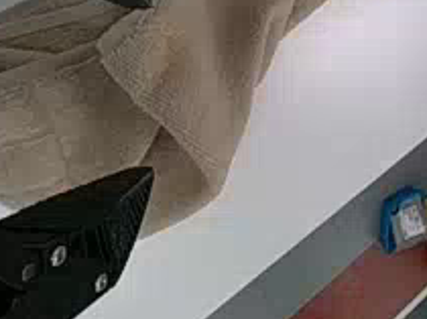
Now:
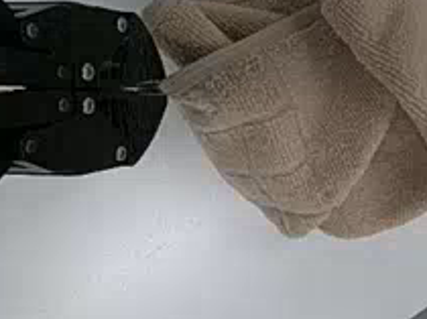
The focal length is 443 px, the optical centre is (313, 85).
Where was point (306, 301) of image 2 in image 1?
[125, 295]
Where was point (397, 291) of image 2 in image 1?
[217, 274]
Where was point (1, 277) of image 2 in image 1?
out of view
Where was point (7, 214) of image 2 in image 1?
out of view
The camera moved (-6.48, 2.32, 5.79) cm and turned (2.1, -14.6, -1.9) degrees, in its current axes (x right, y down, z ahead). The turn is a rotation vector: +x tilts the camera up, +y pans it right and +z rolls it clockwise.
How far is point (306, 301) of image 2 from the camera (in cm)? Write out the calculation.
Same point in image 1: (125, 295)
Lens distortion: small
With the camera's turn undone = (125, 295) rotated by (-2.1, 14.6, 1.9) degrees = (239, 295)
Disparity in x = 239 − 306 = -67 px
Pixels from centre = 239 − 313 = -74 px
Depth = (focal length × move right − pixels from centre × move ahead) / disparity = (443 × (-6.48) − (-74) × 5.79) / (-67) = (-2870.64 − (-428.46)) / (-67) = -2442.18 / (-67) = 36.5 cm
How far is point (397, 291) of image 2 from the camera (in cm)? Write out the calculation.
Same point in image 1: (217, 274)
Lens distortion: small
With the camera's turn undone = (217, 274) rotated by (-2.1, 14.6, 1.9) degrees = (324, 287)
Disparity in x = 324 − 397 = -73 px
Pixels from centre = 324 − 313 = 11 px
Depth = (focal length × move right − pixels from centre × move ahead) / disparity = (443 × (-6.48) − 11 × 5.79) / (-73) = (-2870.64 − 63.69) / (-73) = -2934.33 / (-73) = 40.2 cm
